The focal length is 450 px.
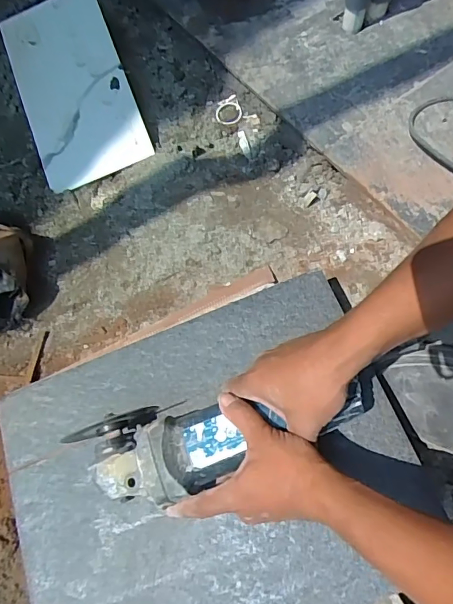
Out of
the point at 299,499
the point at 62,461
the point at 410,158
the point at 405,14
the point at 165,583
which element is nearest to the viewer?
the point at 299,499

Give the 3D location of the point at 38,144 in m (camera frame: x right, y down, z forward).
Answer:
(-0.294, -0.246, 0.695)

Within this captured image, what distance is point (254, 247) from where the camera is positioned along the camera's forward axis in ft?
1.978

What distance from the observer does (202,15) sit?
752mm

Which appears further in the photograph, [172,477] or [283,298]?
[283,298]

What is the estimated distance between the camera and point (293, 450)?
377mm

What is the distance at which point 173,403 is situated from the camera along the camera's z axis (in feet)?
1.623

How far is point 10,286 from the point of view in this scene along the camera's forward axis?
1.976ft

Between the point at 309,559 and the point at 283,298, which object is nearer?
the point at 309,559

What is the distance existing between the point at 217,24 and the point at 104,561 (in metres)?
0.780

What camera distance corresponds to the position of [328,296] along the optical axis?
507mm

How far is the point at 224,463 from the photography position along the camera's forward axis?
0.411 metres

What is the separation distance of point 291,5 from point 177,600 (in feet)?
2.784

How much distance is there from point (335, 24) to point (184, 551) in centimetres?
77.2

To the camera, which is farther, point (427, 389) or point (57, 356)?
point (57, 356)

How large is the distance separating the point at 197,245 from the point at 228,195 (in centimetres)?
8.8

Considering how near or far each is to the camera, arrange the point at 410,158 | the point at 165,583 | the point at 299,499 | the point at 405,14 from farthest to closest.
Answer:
the point at 405,14 → the point at 410,158 → the point at 165,583 → the point at 299,499

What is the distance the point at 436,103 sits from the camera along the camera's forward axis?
624 millimetres

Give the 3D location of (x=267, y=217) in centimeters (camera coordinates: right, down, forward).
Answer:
(5.6, -11.6, 61.3)

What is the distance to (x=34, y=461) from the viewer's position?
498mm

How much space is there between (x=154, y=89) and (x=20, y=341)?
1.485ft

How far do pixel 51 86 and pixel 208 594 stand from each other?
0.710m

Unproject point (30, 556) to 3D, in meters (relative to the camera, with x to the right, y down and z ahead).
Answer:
(-0.195, 0.252, 0.468)
